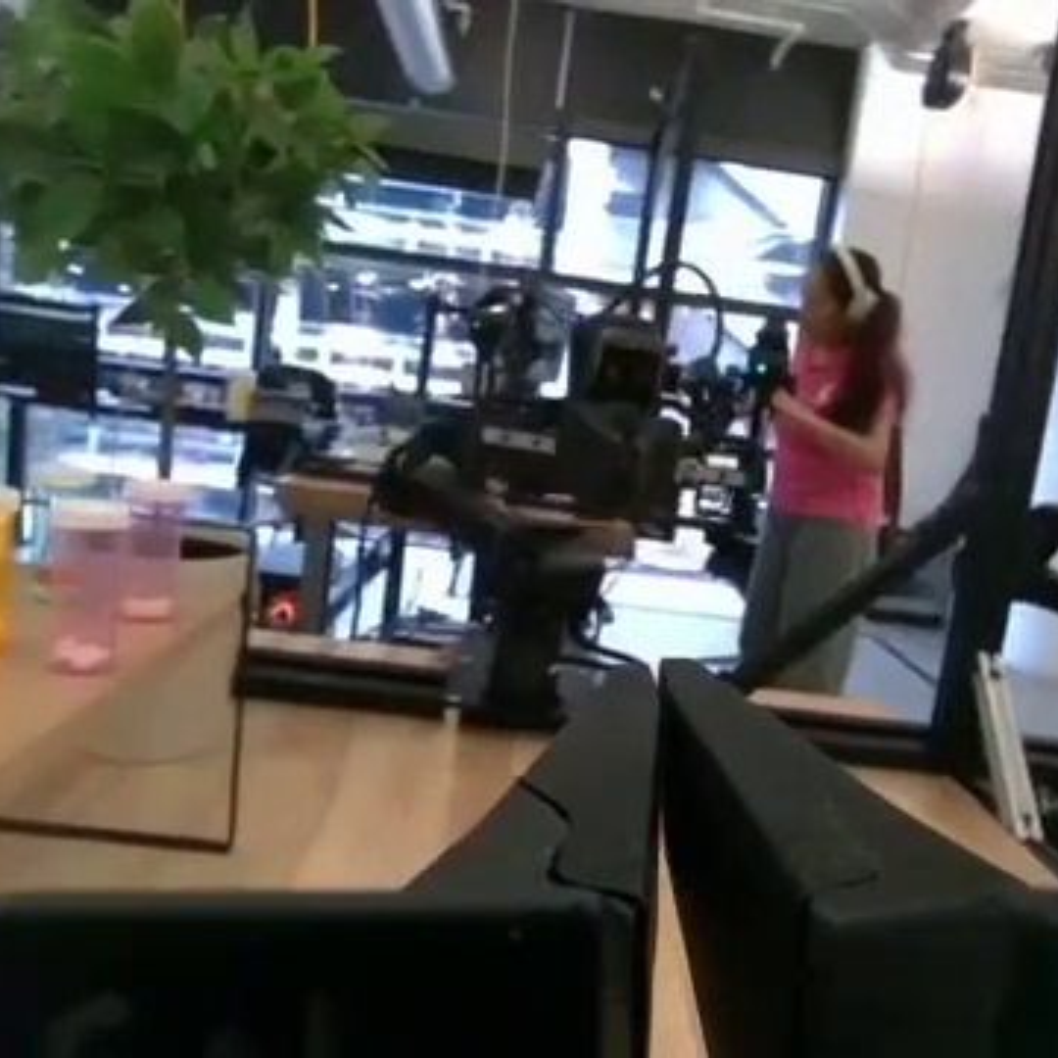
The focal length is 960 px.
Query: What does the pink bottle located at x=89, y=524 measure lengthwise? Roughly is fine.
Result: My estimate is 6 cm.
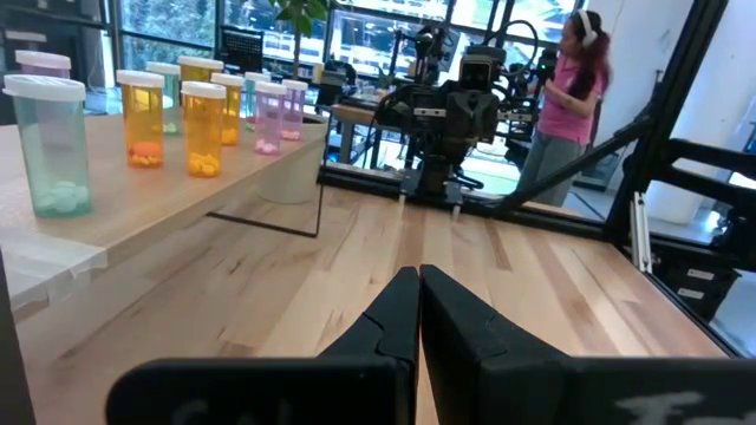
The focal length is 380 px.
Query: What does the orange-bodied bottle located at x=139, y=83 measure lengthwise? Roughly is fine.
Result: My estimate is 6 cm.
